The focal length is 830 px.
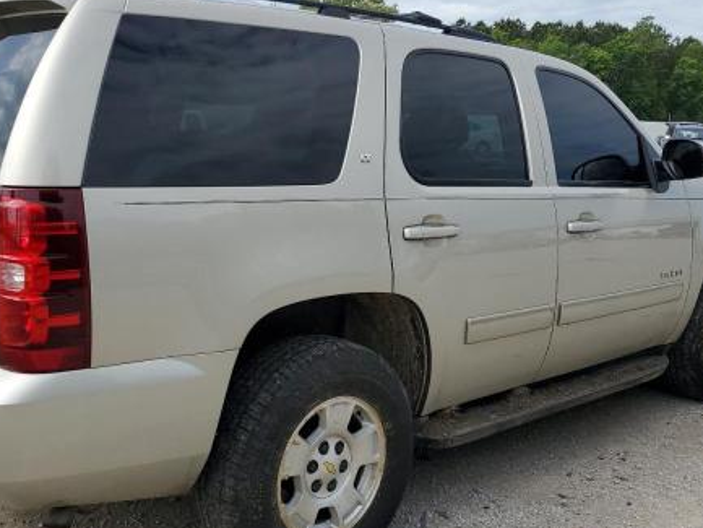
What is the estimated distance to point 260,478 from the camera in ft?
8.63

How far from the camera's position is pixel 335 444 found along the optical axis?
2.91 metres

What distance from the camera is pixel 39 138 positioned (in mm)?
2253

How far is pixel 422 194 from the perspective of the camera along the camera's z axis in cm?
314

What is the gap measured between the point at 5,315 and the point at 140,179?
0.53m

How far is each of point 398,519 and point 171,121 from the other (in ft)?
6.25

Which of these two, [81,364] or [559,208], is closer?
[81,364]

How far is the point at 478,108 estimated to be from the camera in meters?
3.58

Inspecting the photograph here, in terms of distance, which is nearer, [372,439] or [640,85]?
[372,439]

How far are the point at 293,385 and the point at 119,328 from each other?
627 mm

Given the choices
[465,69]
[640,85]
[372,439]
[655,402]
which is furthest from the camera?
[640,85]

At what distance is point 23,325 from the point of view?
2219mm

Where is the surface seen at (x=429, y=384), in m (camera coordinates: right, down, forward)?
(0.31, 0.48, 3.32)

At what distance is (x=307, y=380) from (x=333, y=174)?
72 centimetres

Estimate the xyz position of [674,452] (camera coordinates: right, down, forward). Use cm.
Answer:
(163, 95, 428)

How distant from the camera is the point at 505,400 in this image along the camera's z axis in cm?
382

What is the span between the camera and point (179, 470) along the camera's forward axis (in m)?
2.54

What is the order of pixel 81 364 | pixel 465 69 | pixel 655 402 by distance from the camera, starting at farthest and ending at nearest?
pixel 655 402 > pixel 465 69 > pixel 81 364

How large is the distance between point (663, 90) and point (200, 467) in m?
85.1

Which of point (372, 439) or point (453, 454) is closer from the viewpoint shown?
point (372, 439)

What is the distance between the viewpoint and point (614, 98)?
14.3 feet

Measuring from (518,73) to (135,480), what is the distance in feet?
8.03

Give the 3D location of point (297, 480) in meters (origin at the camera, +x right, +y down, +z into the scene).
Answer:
(-0.18, 0.73, 2.80)
